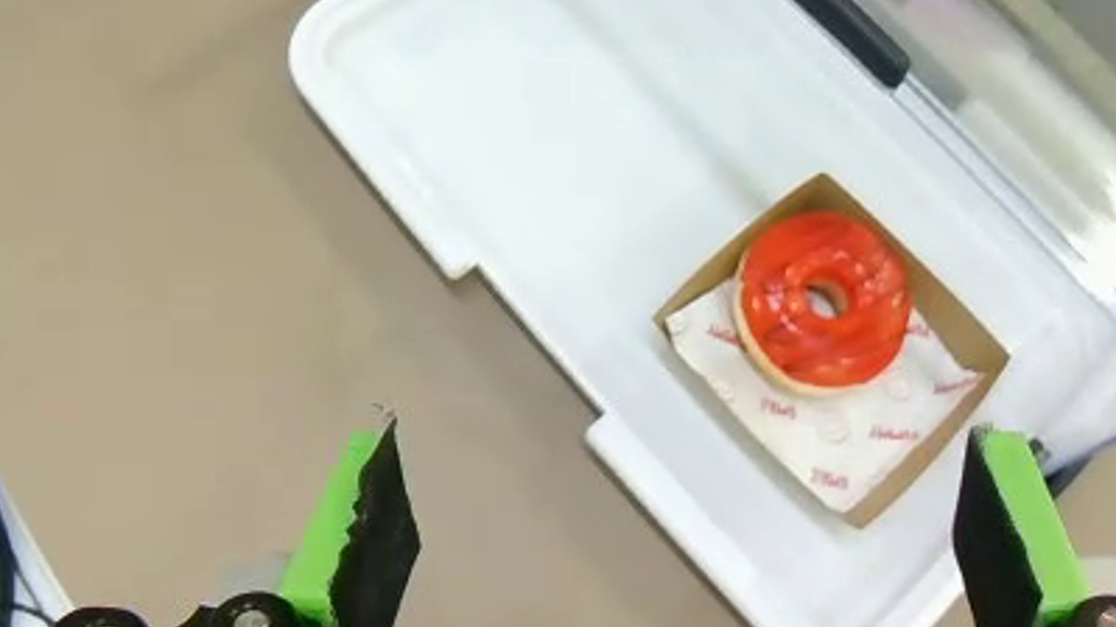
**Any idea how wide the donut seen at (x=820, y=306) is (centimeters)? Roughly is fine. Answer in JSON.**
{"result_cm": 9}

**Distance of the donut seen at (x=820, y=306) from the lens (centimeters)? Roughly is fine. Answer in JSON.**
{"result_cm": 50}

